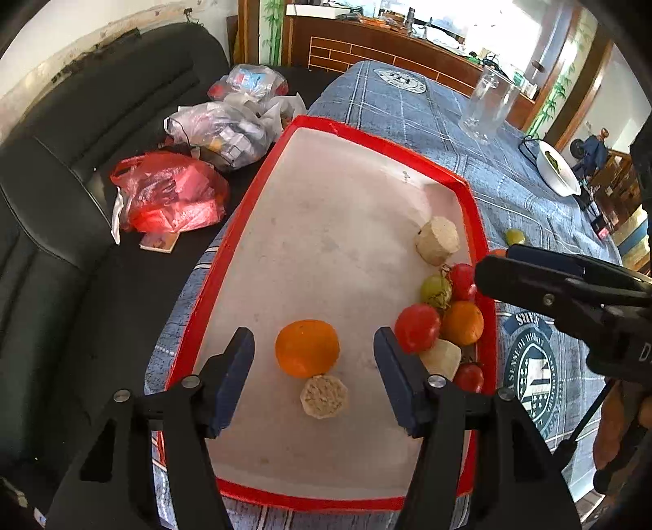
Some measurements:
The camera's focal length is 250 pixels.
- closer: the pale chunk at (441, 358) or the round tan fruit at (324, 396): the round tan fruit
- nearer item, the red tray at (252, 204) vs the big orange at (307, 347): the big orange
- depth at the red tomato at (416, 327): 14.6cm
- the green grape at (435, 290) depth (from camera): 16.4cm
